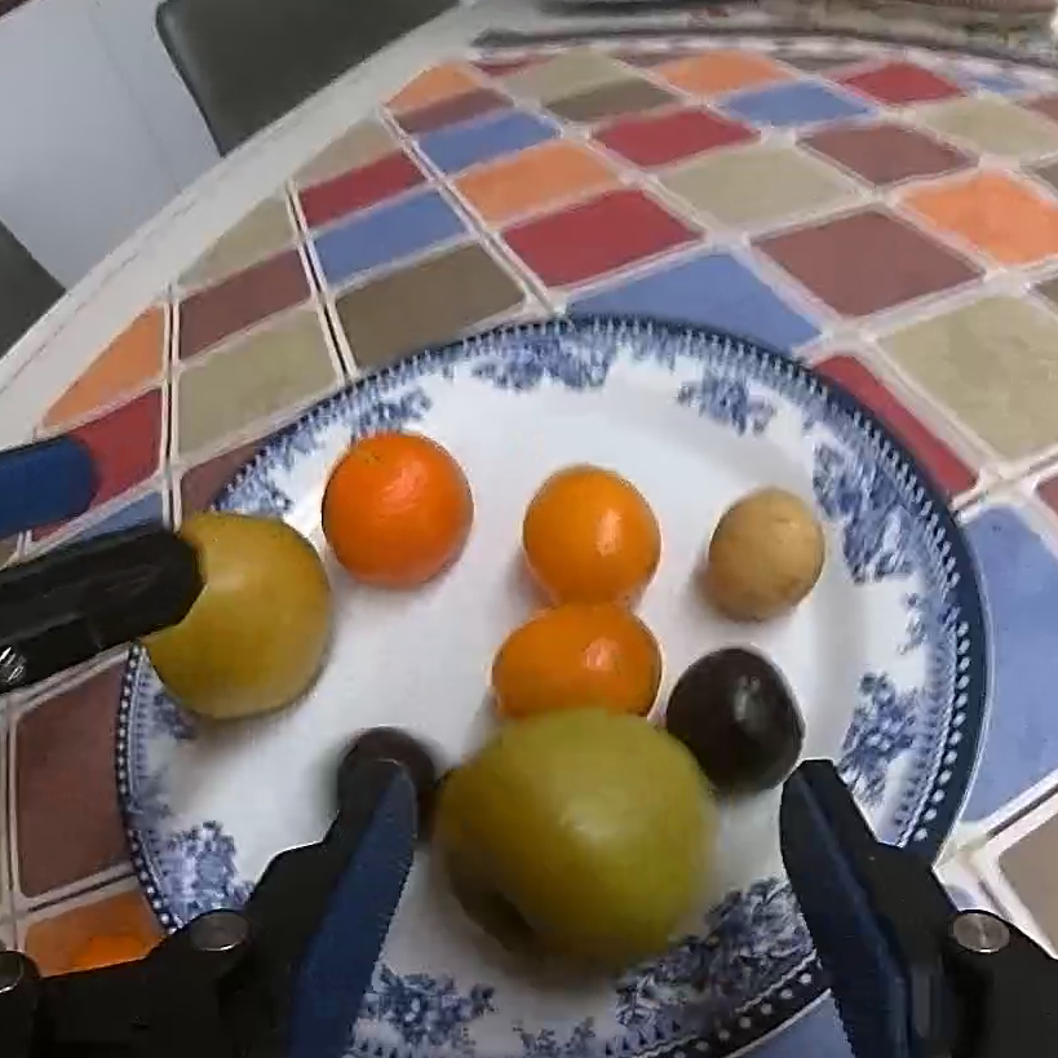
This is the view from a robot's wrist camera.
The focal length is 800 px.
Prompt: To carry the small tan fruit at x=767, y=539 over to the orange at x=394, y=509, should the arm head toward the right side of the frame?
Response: no

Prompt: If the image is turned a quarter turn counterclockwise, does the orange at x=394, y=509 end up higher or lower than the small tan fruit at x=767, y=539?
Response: lower

